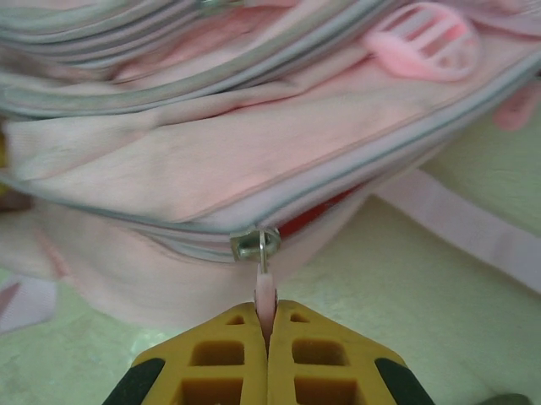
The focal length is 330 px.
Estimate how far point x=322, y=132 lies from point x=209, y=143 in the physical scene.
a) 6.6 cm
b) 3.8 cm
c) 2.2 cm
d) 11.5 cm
b
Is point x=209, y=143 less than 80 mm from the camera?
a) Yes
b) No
b
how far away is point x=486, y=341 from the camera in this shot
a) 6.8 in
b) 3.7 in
a
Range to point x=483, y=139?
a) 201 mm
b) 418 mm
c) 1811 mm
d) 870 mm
a
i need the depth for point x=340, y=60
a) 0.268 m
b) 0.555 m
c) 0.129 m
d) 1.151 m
c
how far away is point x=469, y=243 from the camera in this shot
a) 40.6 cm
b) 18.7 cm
b
